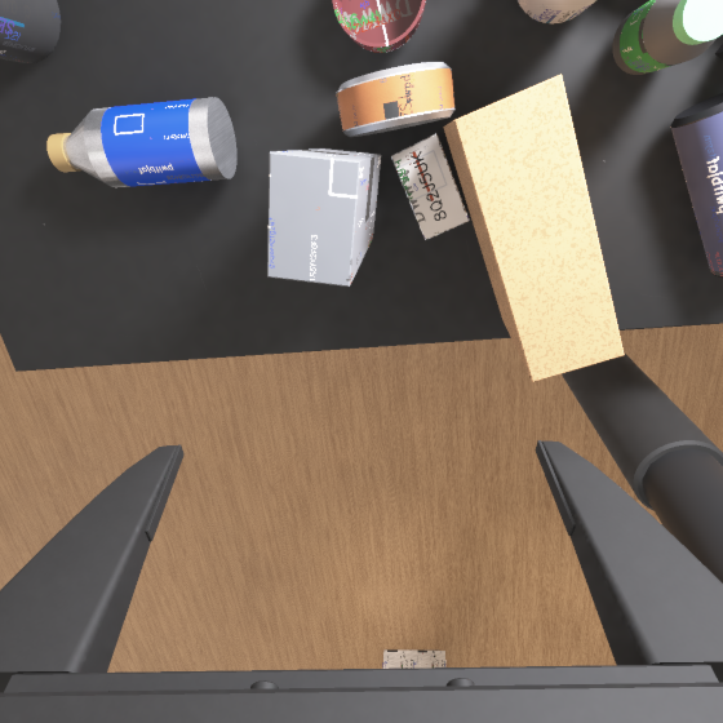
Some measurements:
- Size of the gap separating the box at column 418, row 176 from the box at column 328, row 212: 1 cm
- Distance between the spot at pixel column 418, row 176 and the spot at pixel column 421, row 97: 8 cm
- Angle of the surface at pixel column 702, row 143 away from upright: 44 deg
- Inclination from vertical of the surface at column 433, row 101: 51 deg
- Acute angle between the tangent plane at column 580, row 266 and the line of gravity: 90 deg
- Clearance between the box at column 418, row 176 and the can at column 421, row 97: 1 cm
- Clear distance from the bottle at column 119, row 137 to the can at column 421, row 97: 10 cm
